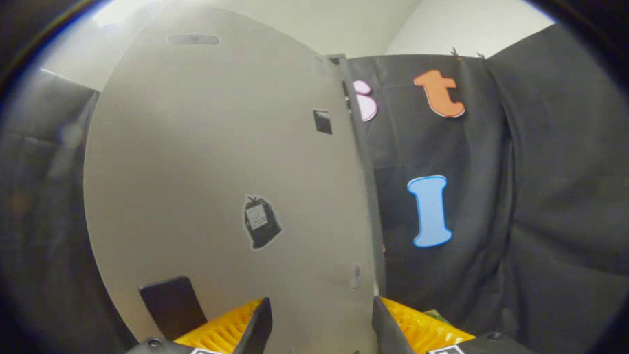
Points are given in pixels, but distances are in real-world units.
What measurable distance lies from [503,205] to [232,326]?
2.997ft

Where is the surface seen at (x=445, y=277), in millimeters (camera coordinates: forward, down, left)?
(679, 425, -507)

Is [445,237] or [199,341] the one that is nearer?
[199,341]

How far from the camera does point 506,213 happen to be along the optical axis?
1.992 ft

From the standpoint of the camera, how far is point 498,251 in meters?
0.608

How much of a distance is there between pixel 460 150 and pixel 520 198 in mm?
325

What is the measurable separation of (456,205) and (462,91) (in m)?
0.495

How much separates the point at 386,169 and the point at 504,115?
0.569m

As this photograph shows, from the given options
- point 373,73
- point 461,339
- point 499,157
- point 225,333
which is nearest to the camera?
point 461,339

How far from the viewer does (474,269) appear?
0.641 m

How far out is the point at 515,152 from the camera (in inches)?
23.54

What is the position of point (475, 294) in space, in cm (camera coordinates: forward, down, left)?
(63.9, 53.4, -68.1)

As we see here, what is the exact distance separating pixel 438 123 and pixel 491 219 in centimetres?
44.7

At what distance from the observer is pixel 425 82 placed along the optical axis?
2.279ft

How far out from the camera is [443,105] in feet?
2.207

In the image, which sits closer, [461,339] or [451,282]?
[461,339]

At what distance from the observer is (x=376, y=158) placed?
2.532 ft

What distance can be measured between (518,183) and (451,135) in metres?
0.341

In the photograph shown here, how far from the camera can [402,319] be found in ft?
0.308

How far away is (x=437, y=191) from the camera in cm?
70.7

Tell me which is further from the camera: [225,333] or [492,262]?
[492,262]

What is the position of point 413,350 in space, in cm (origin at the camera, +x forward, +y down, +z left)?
(6.1, 8.4, -4.3)

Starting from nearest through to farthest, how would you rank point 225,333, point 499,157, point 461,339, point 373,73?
point 461,339 → point 225,333 → point 499,157 → point 373,73
